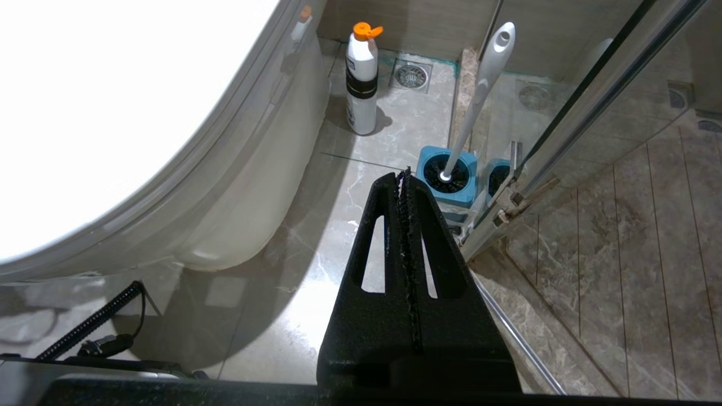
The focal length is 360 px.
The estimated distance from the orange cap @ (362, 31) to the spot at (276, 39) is 0.246 meters.
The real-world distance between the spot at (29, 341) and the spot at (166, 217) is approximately 0.565 meters.
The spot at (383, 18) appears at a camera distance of 0.839 meters.
